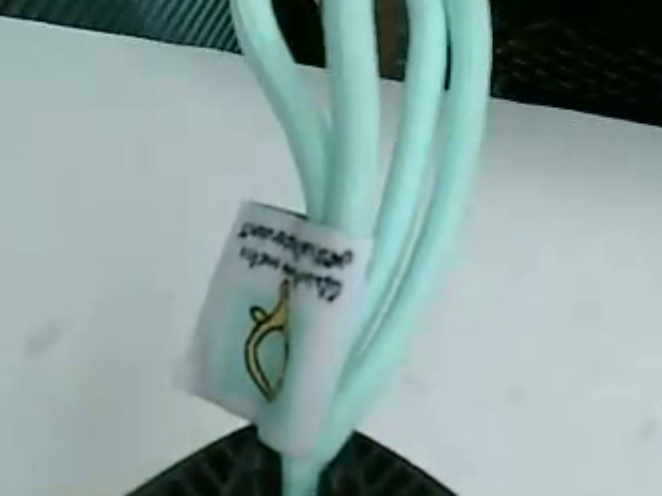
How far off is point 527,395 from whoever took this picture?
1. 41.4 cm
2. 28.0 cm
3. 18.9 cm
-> 1
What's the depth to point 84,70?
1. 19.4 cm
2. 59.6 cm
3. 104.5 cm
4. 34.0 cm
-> 2
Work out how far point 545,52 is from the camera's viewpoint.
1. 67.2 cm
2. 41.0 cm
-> 1
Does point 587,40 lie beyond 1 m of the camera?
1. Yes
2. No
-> 2
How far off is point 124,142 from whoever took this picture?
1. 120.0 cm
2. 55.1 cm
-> 2
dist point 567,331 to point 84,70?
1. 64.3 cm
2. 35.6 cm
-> 2
